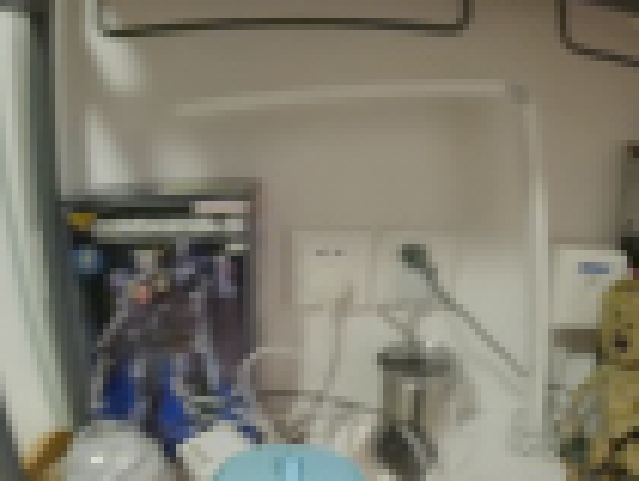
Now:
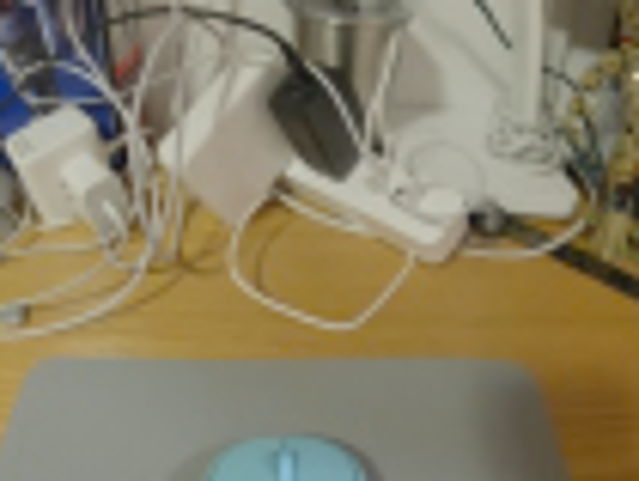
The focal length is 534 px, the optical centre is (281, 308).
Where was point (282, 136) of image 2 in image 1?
[379, 462]
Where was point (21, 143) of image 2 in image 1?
[194, 450]
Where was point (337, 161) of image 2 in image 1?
[413, 478]
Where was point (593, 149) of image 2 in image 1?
[580, 438]
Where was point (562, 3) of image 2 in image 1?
[563, 335]
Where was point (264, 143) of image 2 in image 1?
[368, 468]
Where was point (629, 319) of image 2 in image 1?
out of view
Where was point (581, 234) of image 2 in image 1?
out of view
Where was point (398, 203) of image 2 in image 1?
out of view
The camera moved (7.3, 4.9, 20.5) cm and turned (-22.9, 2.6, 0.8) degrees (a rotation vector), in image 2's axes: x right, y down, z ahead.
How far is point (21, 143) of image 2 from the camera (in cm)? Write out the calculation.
Match in image 1: (194, 450)
Lens distortion: too large to triangulate
Estimated depth ~ 33.1 cm
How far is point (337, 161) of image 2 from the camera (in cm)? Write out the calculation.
Match in image 1: (413, 478)
Lens distortion: too large to triangulate
Estimated depth ~ 31.9 cm
